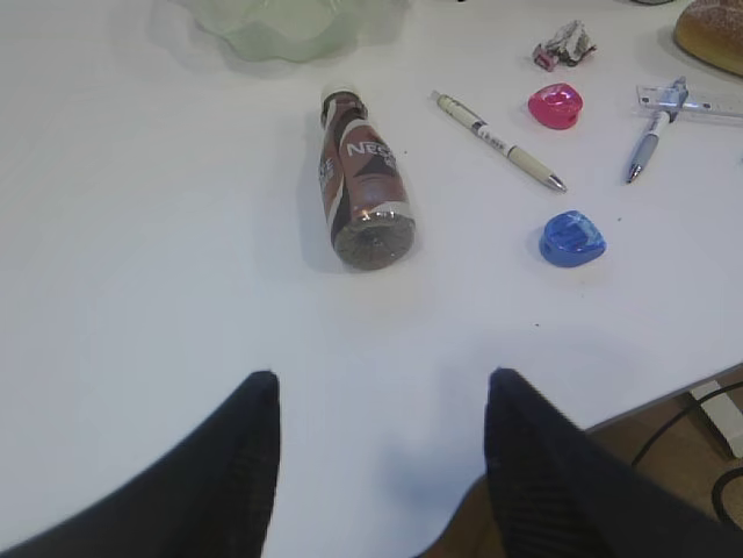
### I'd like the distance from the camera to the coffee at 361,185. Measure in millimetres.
369 mm

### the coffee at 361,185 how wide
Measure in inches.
2.2 in

